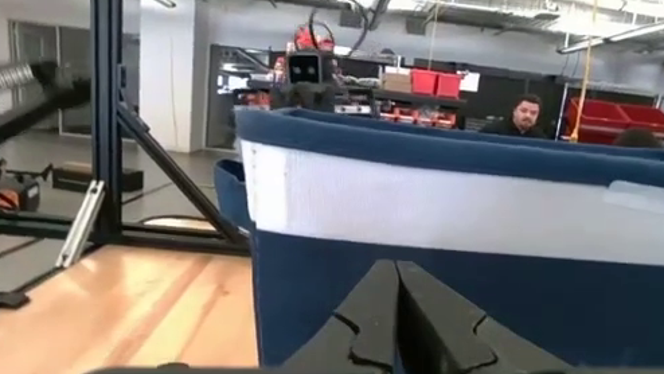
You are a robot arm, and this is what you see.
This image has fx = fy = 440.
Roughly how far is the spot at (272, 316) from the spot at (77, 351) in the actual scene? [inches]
15.5 inches

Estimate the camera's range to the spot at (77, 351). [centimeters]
44.6 centimeters

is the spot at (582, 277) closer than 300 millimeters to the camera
Yep

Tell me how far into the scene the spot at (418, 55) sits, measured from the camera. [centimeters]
394.9 centimeters

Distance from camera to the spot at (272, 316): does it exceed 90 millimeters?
Yep

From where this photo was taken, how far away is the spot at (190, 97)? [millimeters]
4479 millimeters

